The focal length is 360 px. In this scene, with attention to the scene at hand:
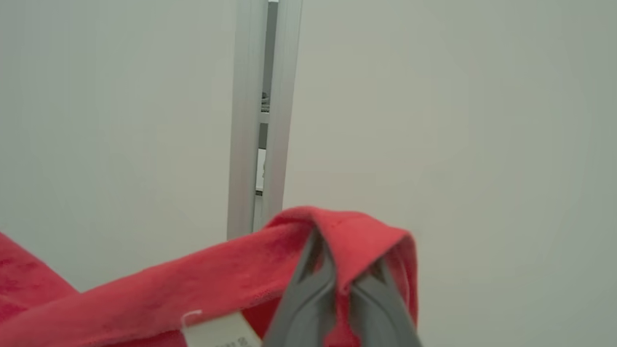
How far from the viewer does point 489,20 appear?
47.0 centimetres

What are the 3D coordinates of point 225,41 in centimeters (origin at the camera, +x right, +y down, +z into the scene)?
(-11.6, -18.8, 53.6)

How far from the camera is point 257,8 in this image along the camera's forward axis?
52.3 centimetres

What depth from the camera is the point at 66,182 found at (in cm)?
61.6

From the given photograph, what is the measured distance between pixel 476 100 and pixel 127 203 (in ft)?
1.828

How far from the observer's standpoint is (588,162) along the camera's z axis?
46.8 centimetres

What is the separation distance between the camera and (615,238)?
472mm

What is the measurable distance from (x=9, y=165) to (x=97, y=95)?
0.219m

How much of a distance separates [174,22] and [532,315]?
687mm

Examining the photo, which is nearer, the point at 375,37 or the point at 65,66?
the point at 375,37

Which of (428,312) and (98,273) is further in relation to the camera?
(98,273)

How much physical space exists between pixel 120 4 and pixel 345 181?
0.426 meters

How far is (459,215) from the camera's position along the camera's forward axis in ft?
1.670

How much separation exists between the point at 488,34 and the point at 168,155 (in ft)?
1.618

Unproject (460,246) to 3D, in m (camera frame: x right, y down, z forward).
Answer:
(0.227, 0.109, 0.514)

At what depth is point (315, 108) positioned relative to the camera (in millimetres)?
528

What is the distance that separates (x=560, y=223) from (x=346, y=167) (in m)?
0.316

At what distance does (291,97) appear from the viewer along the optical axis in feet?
1.745

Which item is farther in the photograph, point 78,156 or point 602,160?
point 78,156

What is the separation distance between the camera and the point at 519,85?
473 millimetres

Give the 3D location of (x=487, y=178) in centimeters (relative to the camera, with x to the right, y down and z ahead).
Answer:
(25.6, 0.7, 49.5)
